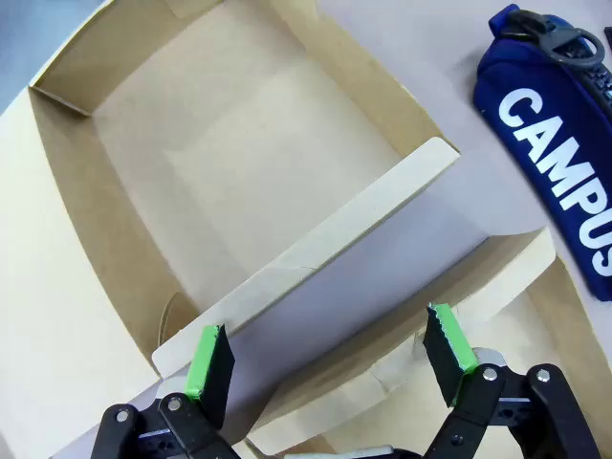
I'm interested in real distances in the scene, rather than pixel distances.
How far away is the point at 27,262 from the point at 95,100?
0.547 ft

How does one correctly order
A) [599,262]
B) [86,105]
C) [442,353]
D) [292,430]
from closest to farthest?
1. [442,353]
2. [292,430]
3. [599,262]
4. [86,105]

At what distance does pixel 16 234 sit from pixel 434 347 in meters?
0.247

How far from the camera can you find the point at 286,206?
246 mm

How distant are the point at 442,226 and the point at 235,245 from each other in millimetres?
149

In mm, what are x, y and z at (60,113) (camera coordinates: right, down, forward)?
(-198, -98, 219)

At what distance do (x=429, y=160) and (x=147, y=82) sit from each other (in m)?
0.248

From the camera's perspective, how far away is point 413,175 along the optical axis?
0.150 metres

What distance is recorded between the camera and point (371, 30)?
24.7 centimetres

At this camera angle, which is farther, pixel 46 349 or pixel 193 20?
pixel 193 20

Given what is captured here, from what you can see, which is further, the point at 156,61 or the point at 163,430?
the point at 156,61

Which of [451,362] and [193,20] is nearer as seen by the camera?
[451,362]

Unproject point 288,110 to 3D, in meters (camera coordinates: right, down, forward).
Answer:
(-0.013, -0.093, 0.248)

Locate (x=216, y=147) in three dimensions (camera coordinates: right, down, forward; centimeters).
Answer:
(-6.8, -6.6, 25.4)

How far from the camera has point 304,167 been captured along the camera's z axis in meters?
0.245

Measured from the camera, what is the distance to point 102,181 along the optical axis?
0.233m

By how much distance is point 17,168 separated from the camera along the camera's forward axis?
0.175m

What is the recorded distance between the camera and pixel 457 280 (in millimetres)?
187

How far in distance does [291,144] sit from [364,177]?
0.191 feet

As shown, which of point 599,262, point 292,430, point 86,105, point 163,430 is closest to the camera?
point 163,430

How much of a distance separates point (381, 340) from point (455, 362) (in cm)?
8.0

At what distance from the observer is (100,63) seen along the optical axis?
0.230 meters

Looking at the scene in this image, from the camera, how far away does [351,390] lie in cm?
15.0
